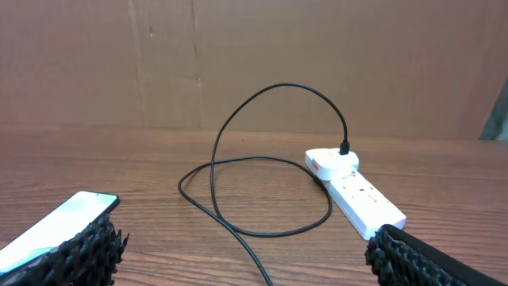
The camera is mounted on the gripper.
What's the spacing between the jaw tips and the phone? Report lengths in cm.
35.9 cm
